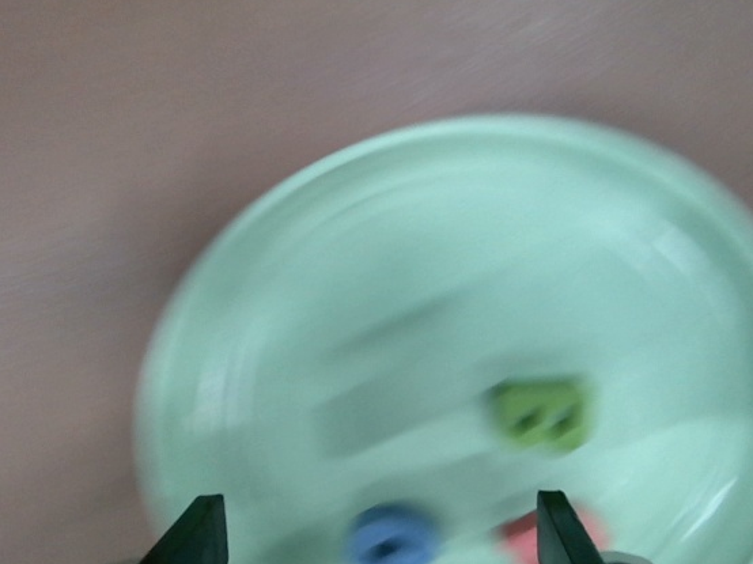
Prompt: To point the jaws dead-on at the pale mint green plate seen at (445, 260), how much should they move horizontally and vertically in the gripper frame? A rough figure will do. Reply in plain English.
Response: Correction is 1 inch to the right and 3 inches up.

